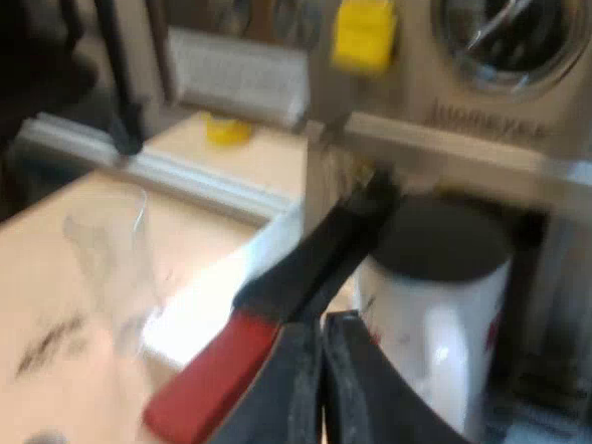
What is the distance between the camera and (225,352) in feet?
0.71

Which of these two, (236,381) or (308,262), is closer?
(236,381)

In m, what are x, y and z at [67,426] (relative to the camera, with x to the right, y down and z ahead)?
(-0.160, 0.144, 0.438)

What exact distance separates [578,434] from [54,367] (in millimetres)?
376

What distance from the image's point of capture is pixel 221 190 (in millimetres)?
688

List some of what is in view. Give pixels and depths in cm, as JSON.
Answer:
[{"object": "desk", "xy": [33, 276], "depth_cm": 58.3}]

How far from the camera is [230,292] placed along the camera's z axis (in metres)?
0.47

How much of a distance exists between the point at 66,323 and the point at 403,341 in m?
0.33

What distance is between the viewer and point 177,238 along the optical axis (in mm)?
622

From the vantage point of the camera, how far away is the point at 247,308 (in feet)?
0.77

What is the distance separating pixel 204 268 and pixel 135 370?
129 mm

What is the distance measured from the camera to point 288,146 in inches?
30.28

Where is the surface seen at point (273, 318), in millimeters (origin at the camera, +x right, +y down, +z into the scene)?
(-8, 36, 230)

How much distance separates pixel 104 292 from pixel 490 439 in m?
0.30

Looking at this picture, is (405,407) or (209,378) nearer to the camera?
(405,407)

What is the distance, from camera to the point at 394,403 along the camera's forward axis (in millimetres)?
87

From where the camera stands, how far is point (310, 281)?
24.6cm

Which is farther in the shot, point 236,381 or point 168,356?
point 168,356
